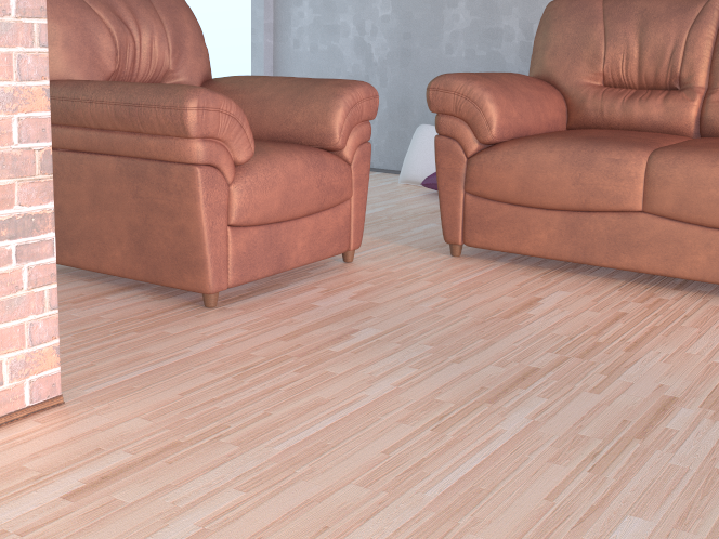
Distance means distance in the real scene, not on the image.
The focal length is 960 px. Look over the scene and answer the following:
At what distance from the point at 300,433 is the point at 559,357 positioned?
0.78 metres

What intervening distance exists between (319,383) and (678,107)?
1.99 meters

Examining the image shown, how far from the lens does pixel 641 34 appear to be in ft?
11.9

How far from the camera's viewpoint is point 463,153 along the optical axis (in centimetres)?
334

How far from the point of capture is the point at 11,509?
1.60 m

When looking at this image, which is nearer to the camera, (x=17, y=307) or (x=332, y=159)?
(x=17, y=307)

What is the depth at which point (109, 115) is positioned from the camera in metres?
2.66

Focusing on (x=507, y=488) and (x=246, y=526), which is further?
(x=507, y=488)

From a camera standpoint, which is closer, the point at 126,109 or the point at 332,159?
the point at 126,109

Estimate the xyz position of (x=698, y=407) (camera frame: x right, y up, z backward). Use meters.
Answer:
(0.74, -0.30, -2.07)

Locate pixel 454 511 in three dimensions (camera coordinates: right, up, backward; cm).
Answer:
(16, -40, -160)

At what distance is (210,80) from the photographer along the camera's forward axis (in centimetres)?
351

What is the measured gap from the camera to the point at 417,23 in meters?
5.29

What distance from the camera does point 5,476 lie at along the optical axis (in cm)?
172

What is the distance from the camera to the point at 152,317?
2.66m

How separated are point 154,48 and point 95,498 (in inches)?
78.0

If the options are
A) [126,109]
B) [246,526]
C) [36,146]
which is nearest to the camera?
[246,526]

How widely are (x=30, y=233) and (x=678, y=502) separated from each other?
4.28 ft

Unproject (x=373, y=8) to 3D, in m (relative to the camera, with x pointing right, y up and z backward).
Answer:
(0.08, 1.50, -5.43)

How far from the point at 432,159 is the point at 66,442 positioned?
342 centimetres

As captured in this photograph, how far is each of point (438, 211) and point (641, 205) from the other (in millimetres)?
1448

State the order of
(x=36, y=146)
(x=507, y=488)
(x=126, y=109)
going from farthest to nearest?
(x=126, y=109), (x=36, y=146), (x=507, y=488)

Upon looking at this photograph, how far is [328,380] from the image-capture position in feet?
7.22
